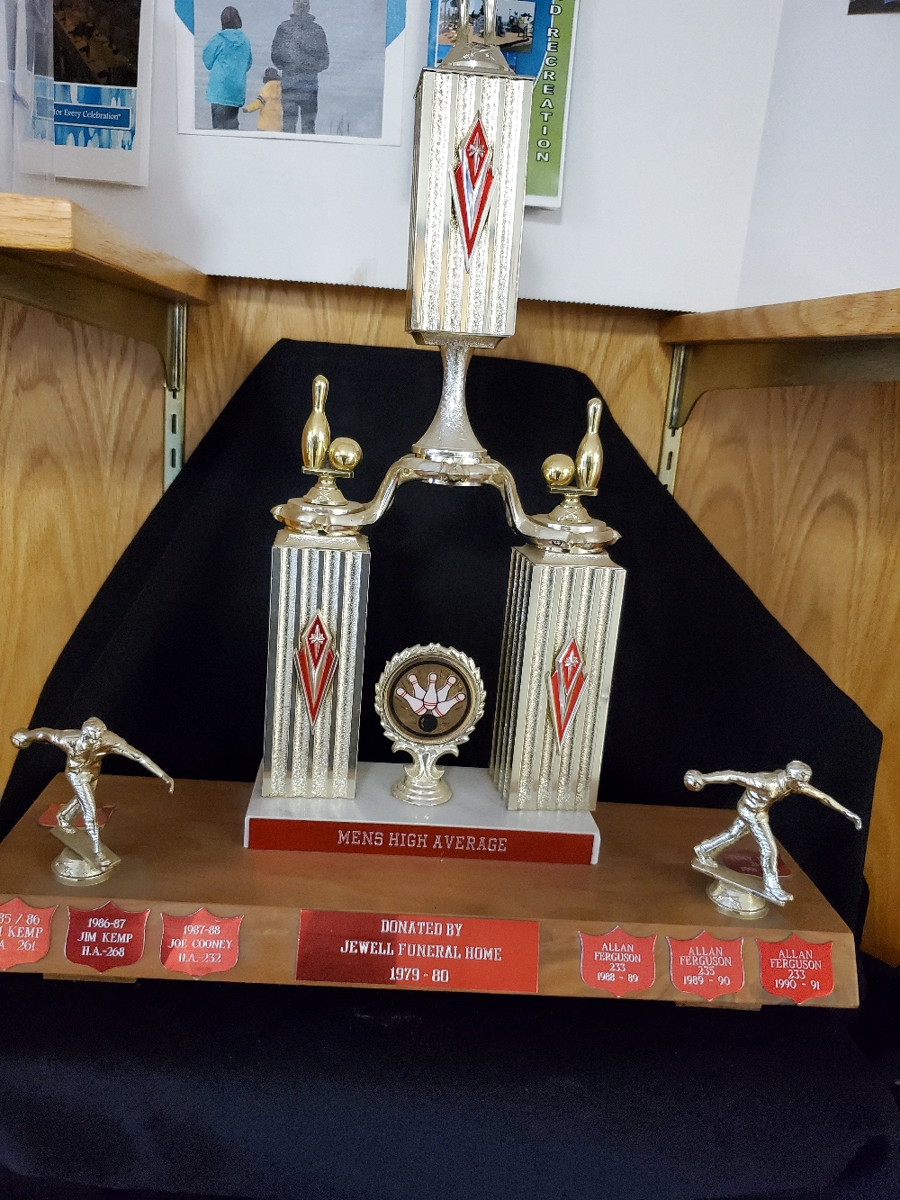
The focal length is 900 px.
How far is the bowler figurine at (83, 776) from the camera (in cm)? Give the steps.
Opposite edges: (45, 727), (95, 884)
Real span ≈ 8.0 cm
Apparent span = √((95 - 45)² + (884 - 727)²) = 165 px
Depth = focal length × real span / apparent span = 900 × 8.0 / 165 = 43.6 cm
